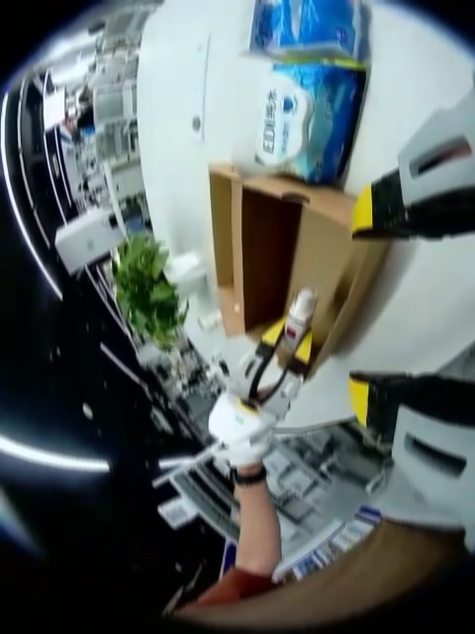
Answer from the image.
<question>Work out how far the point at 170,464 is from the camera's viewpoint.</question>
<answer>~127.4 inches</answer>
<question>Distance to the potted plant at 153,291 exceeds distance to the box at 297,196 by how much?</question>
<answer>~13.3 inches</answer>
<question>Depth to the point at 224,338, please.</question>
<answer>~34.7 inches</answer>
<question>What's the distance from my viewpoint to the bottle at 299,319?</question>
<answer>~10.0 inches</answer>
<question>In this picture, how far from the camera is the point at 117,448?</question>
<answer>~87.6 inches</answer>
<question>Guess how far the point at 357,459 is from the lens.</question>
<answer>~49.3 inches</answer>
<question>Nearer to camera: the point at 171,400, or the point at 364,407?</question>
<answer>The point at 364,407</answer>
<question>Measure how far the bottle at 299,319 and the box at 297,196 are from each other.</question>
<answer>~5.6 inches</answer>
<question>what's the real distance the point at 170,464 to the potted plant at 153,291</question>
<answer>~182.5 inches</answer>
